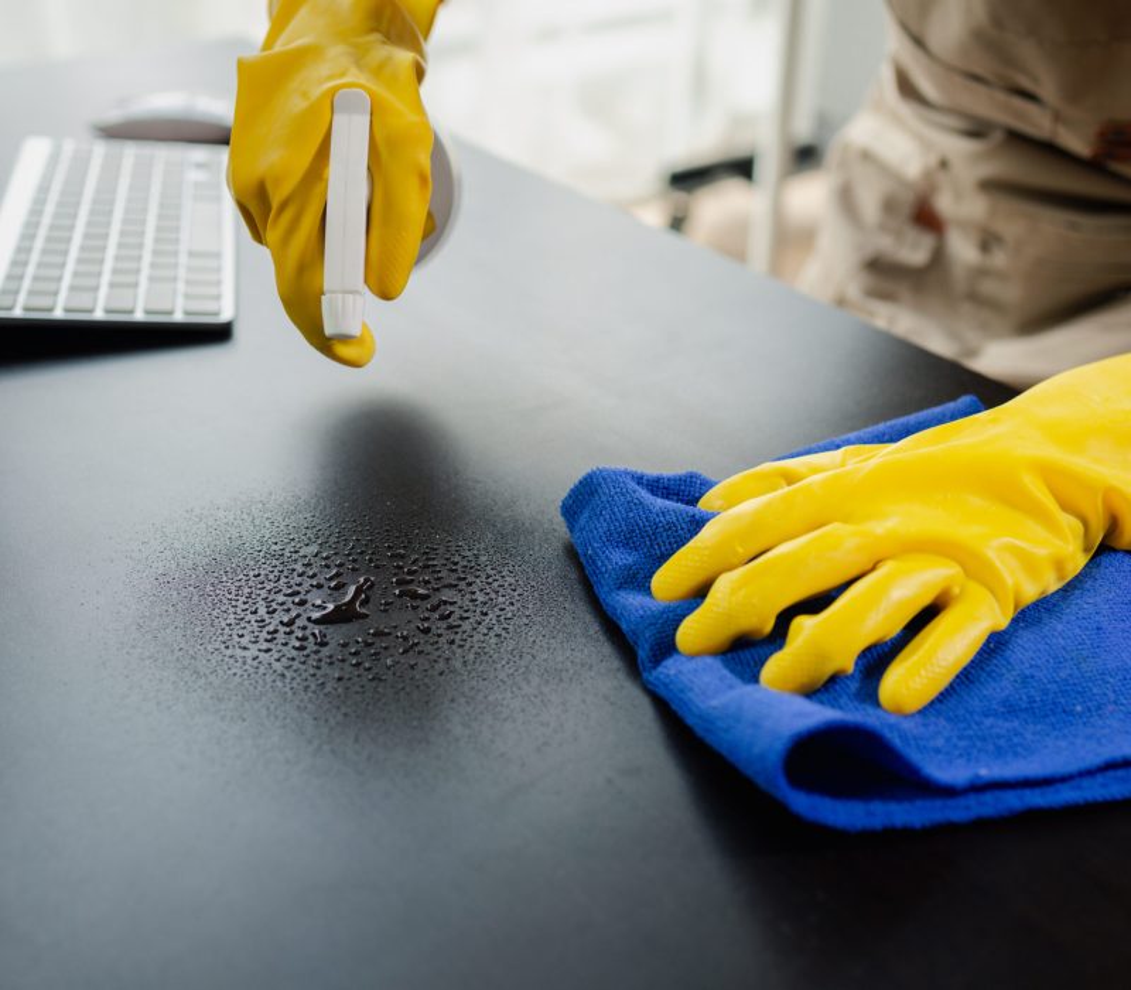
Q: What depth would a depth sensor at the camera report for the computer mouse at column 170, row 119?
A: 4.2 feet
